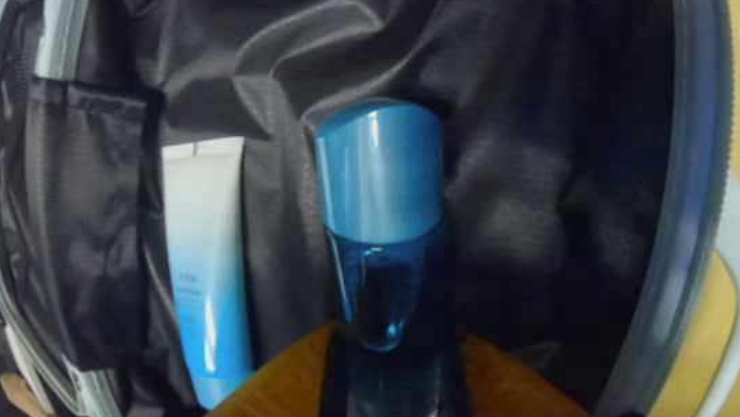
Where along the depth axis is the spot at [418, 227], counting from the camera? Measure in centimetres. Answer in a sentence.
Seen from the camera, the spot at [418, 227] lies at a depth of 11.8cm.
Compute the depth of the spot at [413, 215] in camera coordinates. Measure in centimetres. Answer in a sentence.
The estimated depth of the spot at [413, 215] from the camera is 11.7cm.
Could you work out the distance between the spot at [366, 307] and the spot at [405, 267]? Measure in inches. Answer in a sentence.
distance from the spot at [366, 307] to the spot at [405, 267] is roughly 0.7in
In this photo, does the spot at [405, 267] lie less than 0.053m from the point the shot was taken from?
No.
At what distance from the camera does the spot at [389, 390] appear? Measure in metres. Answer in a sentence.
The spot at [389, 390] has a depth from the camera of 0.131m.
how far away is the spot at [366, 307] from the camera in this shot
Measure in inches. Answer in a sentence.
The distance from the camera to the spot at [366, 307] is 4.8in.
